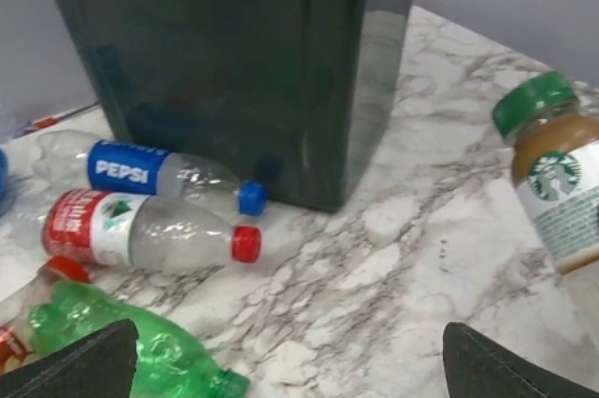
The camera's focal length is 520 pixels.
> If we want the cap @ x=548, y=89 and the green bottle @ x=178, y=373 less likely to touch, which way should the cap @ x=548, y=89 be nudged sideways in the picture, right or left?
right
> Treating the picture as a map oriented with north at the top, which is further south: the cap @ x=548, y=89 or the green bottle @ x=178, y=373?
the green bottle
> If you edit the photo so the green bottle @ x=178, y=373 and the cap @ x=548, y=89 trade places, would the green bottle @ x=178, y=373 then be on the left or right of the cap @ x=548, y=89?
right
> If objects were handed over in order from the top of the image to the bottom, which of the cap @ x=548, y=89 or the green bottle @ x=178, y=373 would be handed over first?
the cap
